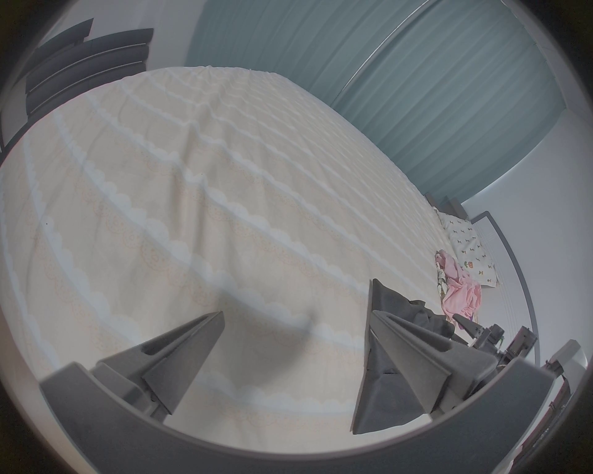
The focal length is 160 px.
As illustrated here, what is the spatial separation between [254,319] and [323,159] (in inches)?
13.66

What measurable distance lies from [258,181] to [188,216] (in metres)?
0.103

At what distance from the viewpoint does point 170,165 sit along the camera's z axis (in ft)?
0.475

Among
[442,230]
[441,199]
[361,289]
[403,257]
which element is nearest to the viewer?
[361,289]

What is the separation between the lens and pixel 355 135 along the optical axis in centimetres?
72.6

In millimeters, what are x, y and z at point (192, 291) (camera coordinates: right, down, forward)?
(-83, 44, 112)

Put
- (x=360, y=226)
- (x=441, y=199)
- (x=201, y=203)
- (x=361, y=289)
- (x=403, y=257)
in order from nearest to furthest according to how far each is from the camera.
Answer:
(x=201, y=203), (x=361, y=289), (x=360, y=226), (x=403, y=257), (x=441, y=199)

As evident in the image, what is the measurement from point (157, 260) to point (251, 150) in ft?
0.677

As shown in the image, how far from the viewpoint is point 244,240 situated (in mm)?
159

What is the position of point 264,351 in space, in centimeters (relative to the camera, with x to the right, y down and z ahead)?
(-2.7, 9.8, 11.8)

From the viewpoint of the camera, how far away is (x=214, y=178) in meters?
0.170

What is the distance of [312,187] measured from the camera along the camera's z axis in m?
0.266

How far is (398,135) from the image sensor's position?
3.512 feet

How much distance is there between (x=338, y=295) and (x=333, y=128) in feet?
2.110

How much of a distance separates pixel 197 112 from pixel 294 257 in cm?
29.9

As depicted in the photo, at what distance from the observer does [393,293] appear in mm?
203

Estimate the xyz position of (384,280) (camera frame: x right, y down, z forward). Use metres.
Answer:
(0.156, 0.075, 0.254)

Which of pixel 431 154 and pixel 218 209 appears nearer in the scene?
pixel 218 209

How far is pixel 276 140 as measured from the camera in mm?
286

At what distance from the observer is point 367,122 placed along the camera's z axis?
1.089 metres

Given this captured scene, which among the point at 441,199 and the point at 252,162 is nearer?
the point at 252,162

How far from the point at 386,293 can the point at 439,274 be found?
442 mm

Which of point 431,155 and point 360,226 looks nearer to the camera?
point 360,226
